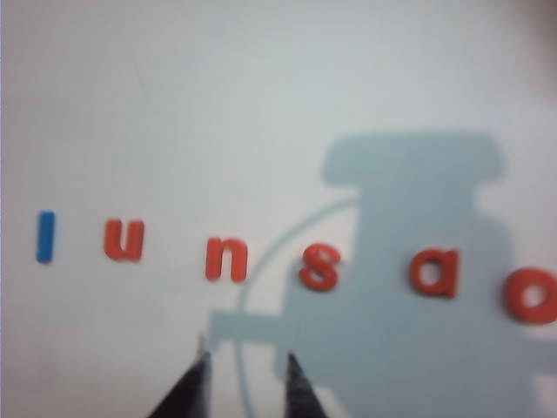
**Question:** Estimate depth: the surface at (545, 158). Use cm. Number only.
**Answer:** 18.9

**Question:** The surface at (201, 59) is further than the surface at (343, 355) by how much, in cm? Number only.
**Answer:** 4.6

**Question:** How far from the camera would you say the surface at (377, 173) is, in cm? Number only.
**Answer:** 20.7

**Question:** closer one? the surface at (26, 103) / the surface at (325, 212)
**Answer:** surface at (325, 212)

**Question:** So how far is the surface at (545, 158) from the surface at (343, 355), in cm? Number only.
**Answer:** 13.6

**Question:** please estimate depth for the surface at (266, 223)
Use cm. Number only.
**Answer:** 21.9

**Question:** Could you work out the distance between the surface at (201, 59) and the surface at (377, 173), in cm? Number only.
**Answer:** 12.9

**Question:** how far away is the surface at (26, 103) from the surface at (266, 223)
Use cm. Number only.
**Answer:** 19.6

